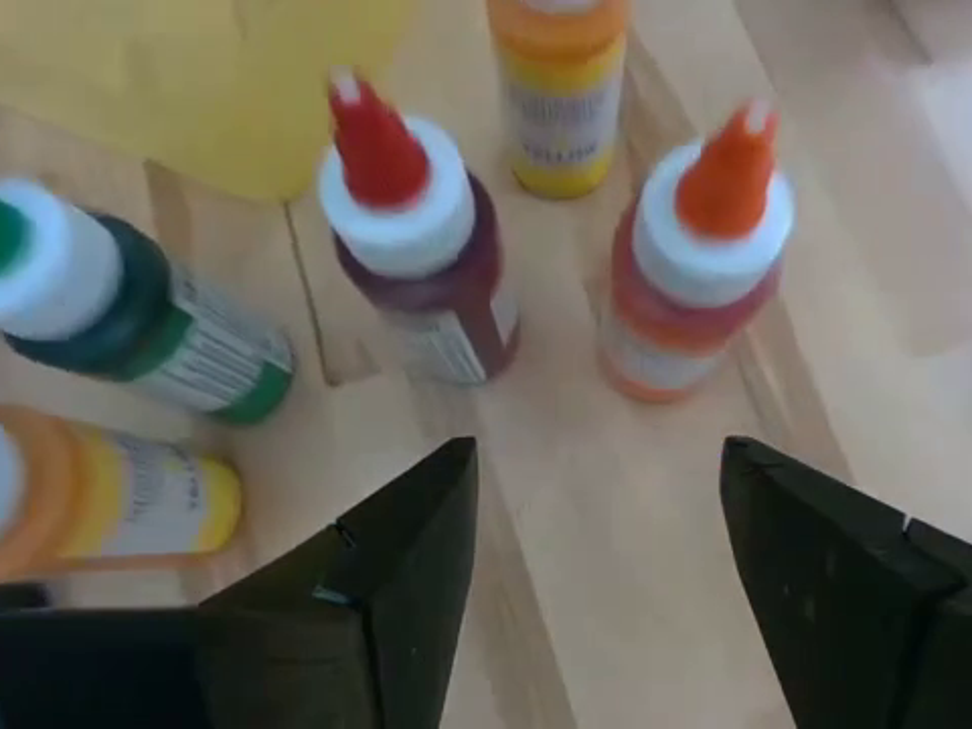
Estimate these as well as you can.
Prompt: Distance from the jaw tips to the red-tipped @ <416, 244> along the approach axis? Answer in a sentence.
Response: Along the tool axis, the red-tipped @ <416, 244> sits beyond the tool tip by 23 millimetres.

Prompt: What is the distance that the fingertips are from the green-tipped @ <71, 294>? Answer in a sentence.
Response: The Euclidean distance from the gripper fingertips to the green-tipped @ <71, 294> is 106 millimetres.

Prompt: whats the distance to the yellow bottle @ <49, 487> from the gripper fingers
Answer in a sentence.
Response: The distance separating the yellow bottle @ <49, 487> from the fingertips is 110 millimetres.

Prompt: How much do I need to move up or down, in my own frame, to center the gripper on the red-tipped @ <416, 244>? Answer in a sentence.
Response: To line the gripper up with the red-tipped @ <416, 244> in its own frame, it must move 34 millimetres up.

Prompt: What is the full left/right, up/down, forward/back move of the jaws toward the orange-tipped @ <697, 266>? Answer in a sentence.
Response: In the tool frame, the orange-tipped @ <697, 266> is offset from the fingertips by 15 millimetres right, 31 millimetres up and 17 millimetres forward.

